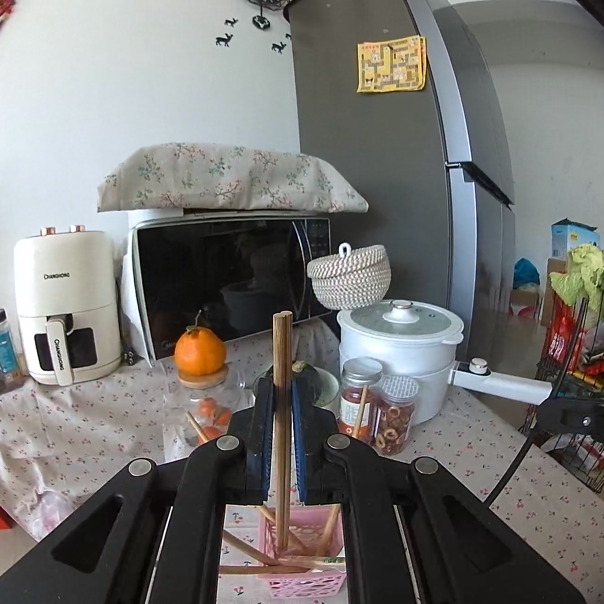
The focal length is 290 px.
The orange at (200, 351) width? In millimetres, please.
81 mm
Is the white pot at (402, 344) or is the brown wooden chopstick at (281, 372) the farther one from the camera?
The white pot
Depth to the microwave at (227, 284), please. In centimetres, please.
55.6 cm
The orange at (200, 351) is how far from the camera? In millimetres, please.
405 mm
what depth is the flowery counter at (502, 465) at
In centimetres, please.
30.7 cm
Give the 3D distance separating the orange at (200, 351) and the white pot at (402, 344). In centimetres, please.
29.8 cm
